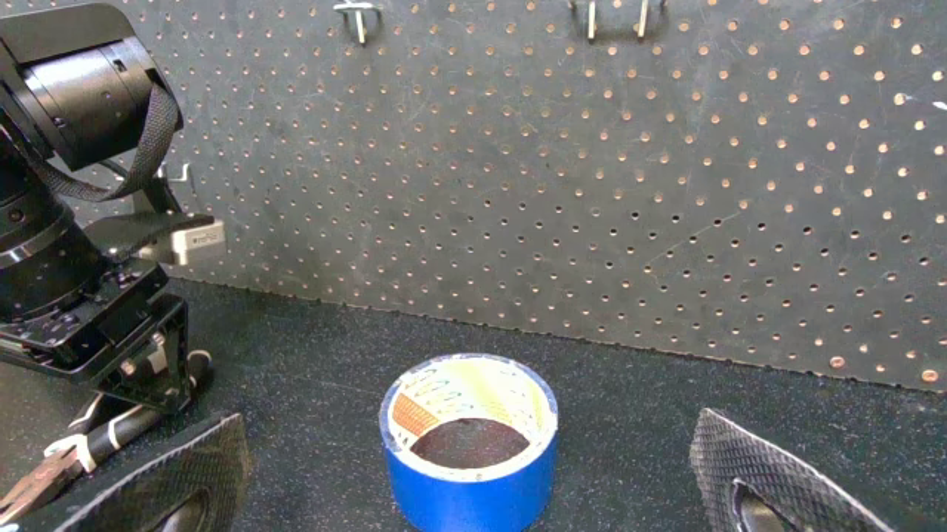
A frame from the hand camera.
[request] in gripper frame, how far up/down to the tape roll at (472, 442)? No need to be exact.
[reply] Go 16 centimeters down.
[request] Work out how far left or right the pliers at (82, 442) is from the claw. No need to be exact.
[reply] It's 23 centimeters to the left.
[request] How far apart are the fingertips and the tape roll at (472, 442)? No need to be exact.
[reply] Roughly 21 centimeters.
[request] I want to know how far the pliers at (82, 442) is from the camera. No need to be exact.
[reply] Around 29 centimeters.
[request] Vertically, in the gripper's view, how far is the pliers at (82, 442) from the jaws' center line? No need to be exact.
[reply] That's 15 centimeters down, gripper frame.
